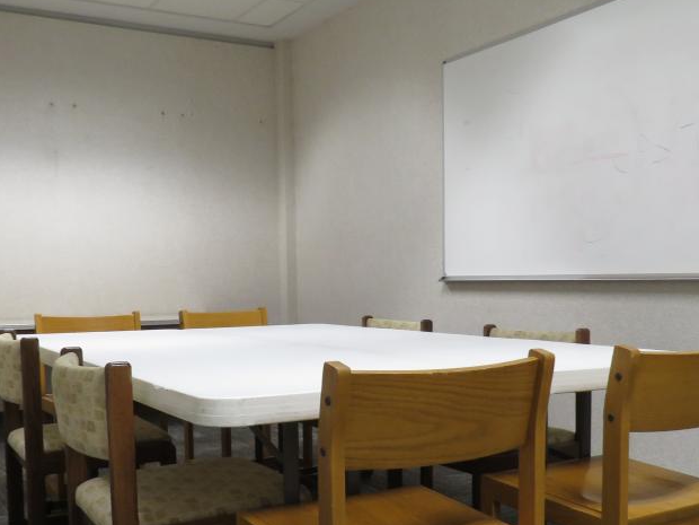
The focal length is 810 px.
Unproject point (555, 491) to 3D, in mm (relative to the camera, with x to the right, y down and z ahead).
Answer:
(452, 503, 1730)

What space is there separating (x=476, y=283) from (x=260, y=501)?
2574 millimetres

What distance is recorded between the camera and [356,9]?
521 centimetres

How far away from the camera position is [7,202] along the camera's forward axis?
16.8 ft

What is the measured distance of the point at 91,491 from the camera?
6.13ft

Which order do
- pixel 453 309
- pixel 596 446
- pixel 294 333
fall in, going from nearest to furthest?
1. pixel 294 333
2. pixel 596 446
3. pixel 453 309

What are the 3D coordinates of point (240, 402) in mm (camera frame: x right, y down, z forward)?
(-177, 229, 1311)

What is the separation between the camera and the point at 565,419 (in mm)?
3680

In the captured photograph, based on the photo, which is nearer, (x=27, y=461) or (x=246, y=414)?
(x=246, y=414)

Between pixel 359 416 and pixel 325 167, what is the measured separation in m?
4.38

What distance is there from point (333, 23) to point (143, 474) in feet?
13.4

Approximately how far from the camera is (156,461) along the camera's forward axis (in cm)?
244

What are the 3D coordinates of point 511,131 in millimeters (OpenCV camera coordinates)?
(773, -613, 3941)

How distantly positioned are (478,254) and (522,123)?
676 mm

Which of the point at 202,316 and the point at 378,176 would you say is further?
the point at 378,176

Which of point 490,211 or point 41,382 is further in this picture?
point 490,211

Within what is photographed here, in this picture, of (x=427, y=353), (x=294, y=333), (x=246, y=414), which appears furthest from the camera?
(x=294, y=333)

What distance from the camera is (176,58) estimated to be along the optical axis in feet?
18.7

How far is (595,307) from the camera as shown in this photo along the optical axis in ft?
11.4

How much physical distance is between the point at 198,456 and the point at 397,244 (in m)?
1.69

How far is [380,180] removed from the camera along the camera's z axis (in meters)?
4.97

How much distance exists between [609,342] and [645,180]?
0.68 metres

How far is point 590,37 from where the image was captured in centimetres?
352
